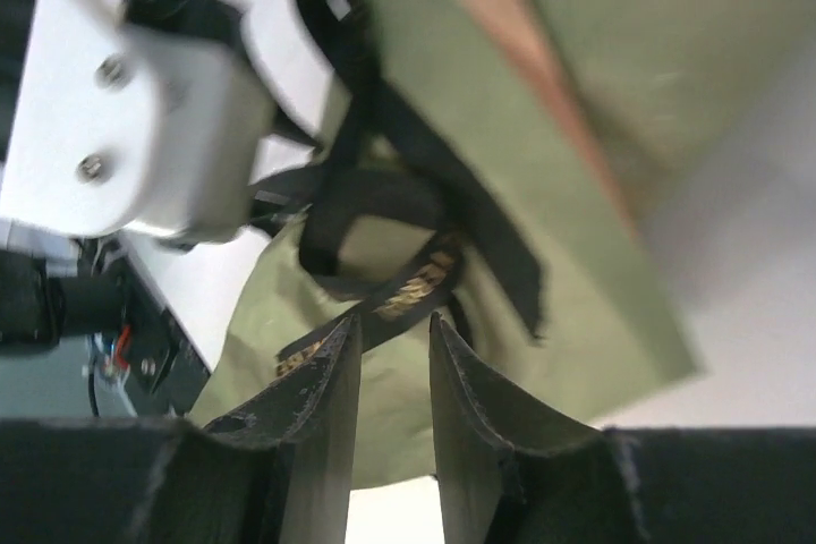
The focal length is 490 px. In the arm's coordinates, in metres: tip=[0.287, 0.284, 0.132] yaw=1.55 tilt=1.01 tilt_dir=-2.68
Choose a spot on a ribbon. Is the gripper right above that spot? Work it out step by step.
Ribbon: at (414, 289)
Going straight down, the gripper lands at: (503, 305)
Error right in the image ≈ -0.040 m
Error up in the image ≈ 0.005 m
Image right, in the arm's axes = (cos(yaw), sin(yaw)) = (cos(1.55), sin(1.55)) = (0.021, 1.000)
Image up, in the arm's axes = (-sin(yaw), cos(yaw)) = (-1.000, 0.021)
Move = error right × image right + error up × image up = -0.040 × (0.021, 1.000) + 0.005 × (-1.000, 0.021) = (-0.006, -0.040) m
Goal = tip + move = (0.287, 0.284) + (-0.006, -0.040) = (0.281, 0.244) m
Distance to move = √((-0.006)² + (-0.040)²) = 0.040 m
Lined up (within 0.02 m)? 0.040 ≥ 0.02, so no
